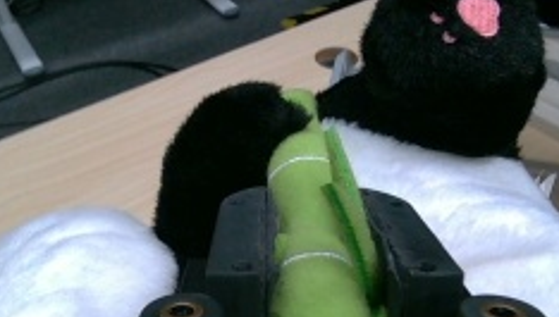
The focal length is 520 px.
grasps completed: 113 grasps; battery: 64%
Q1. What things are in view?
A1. A black and white plush toy, a green plush stalk, dark gripper jaws, a wooden-looking table, and a cable and metal legs in the background.

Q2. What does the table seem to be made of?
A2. It looks like light wood or a wood-effect laminate.

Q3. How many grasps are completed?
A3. 113 grasps

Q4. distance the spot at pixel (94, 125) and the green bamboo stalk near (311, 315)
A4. 0.471 m

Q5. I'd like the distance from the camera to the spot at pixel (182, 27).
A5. 1.958 m

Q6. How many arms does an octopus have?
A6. Eight arms

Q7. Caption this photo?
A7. A robot gripper closes around a green plush stalk beside a black and white stuffed toy.

